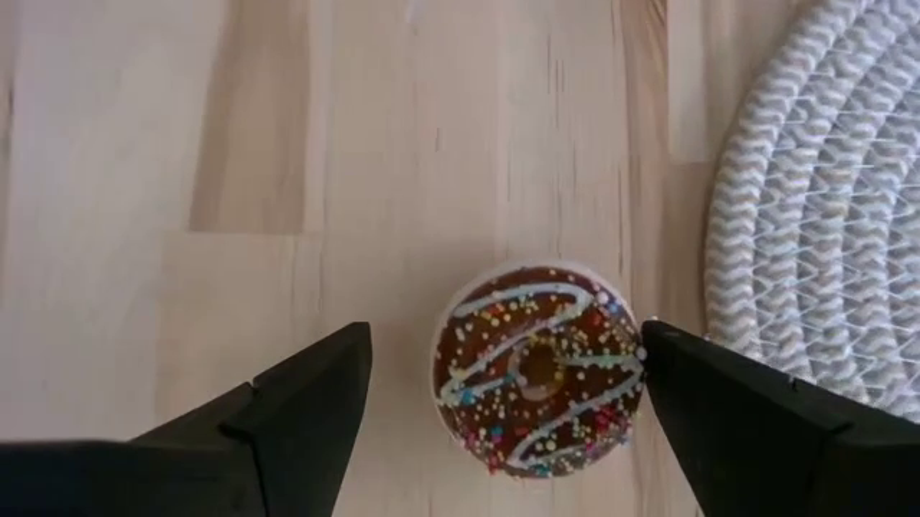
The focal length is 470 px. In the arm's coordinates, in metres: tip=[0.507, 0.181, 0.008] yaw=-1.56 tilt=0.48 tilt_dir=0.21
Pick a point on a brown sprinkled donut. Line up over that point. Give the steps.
Brown sprinkled donut: pixel (535, 365)
Where the gripper would land: (514, 339)
Gap right in the image ≈ 0.004 m
Gap up in the image ≈ -0.005 m
Image right, in the arm's axes = (cos(yaw), sin(yaw)) = (cos(-1.56), sin(-1.56)) = (0.011, -1.000)
Image up, in the arm's axes = (-sin(yaw), cos(yaw)) = (1.000, 0.011)
Move = gap right × image right + gap up × image up = 0.004 × (0.011, -1.000) + (-0.005) × (1.000, 0.011) = (-0.005, -0.004) m
New position = tip + move = (0.507, 0.181) + (-0.005, -0.004) = (0.502, 0.177) m
Distance to move = √((-0.005)² + (-0.004)²) = 0.006 m
Lined up to begin with (within 0.02 m)? 0.006 < 0.02, so yes
